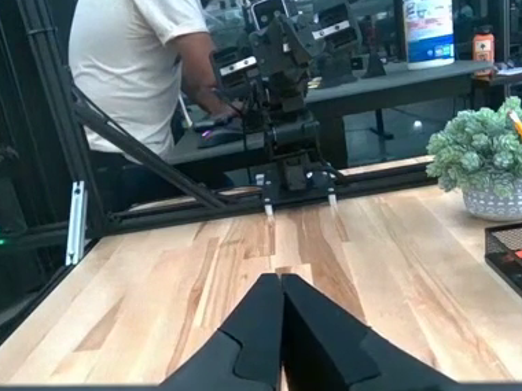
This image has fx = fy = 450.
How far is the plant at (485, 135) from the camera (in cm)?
53.7
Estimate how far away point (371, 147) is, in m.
3.143
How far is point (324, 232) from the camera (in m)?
0.621
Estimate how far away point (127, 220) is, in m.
0.802
